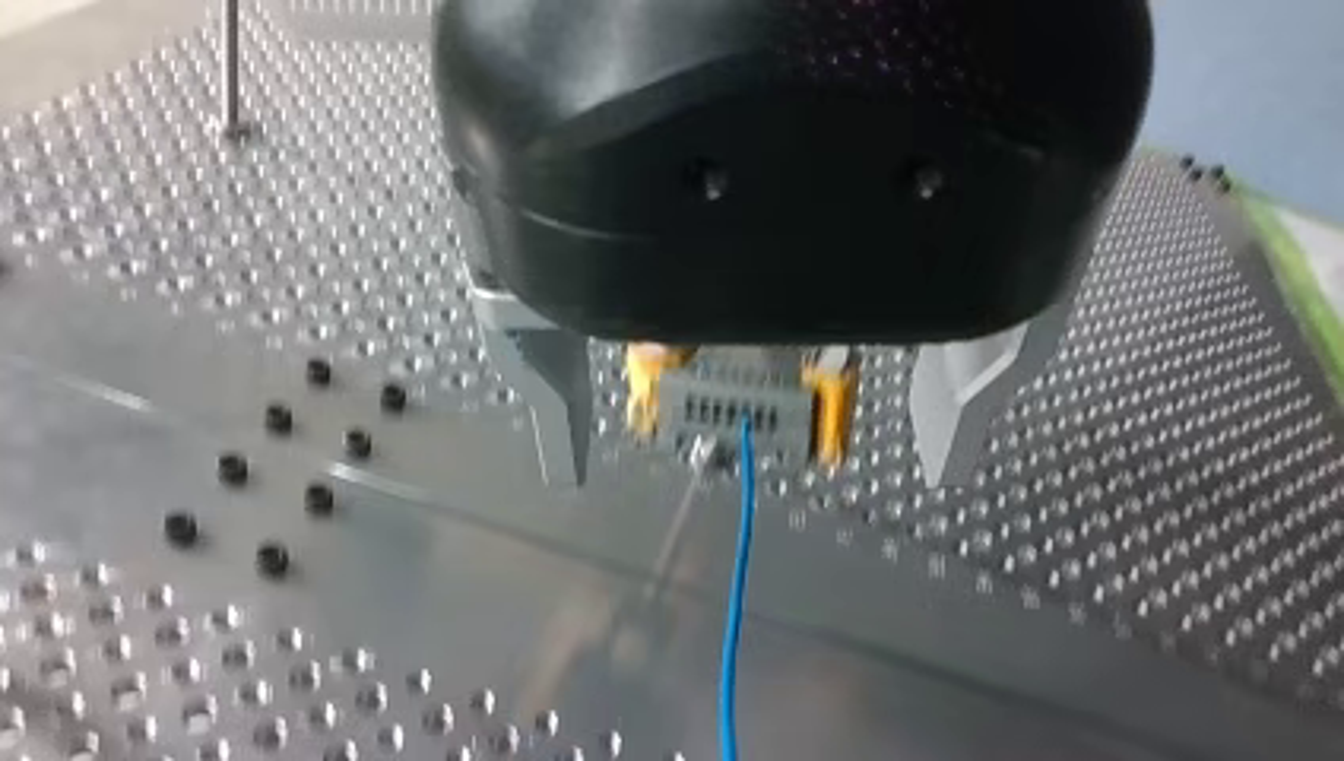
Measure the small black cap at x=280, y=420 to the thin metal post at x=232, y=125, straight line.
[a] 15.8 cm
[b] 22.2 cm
[b] 22.2 cm

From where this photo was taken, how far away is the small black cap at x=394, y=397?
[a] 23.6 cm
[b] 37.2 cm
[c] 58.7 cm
[b] 37.2 cm

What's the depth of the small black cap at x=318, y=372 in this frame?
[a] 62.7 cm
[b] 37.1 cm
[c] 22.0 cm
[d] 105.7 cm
[b] 37.1 cm

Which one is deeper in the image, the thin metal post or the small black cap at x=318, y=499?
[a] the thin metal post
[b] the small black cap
[a] the thin metal post

